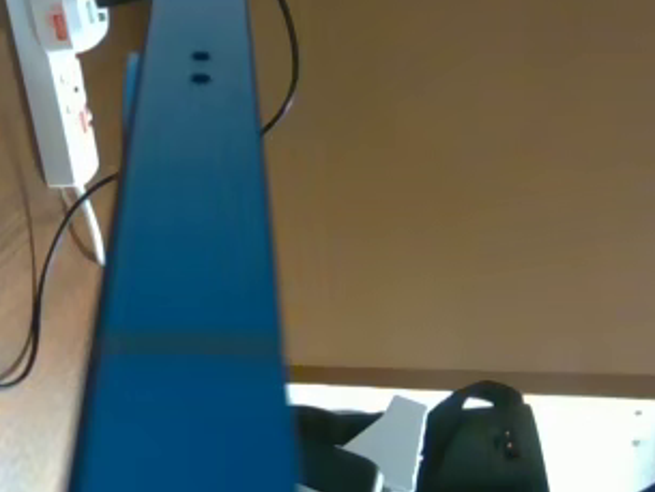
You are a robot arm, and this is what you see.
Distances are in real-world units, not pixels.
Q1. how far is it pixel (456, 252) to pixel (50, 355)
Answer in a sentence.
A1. It comes to 22 inches.

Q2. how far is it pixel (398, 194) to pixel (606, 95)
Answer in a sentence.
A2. It comes to 10 inches.

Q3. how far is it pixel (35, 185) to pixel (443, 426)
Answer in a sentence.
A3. It comes to 14 inches.

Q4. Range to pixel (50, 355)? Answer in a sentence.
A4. It's about 20 inches away.

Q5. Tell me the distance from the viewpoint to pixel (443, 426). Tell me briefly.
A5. Maybe 11 inches.

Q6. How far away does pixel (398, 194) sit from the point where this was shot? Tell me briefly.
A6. Roughly 35 inches from the viewpoint.

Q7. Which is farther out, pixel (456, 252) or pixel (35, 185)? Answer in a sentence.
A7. Pixel (456, 252) sits farther back.

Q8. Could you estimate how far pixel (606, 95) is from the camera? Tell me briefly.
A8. Estimated at 33 inches.

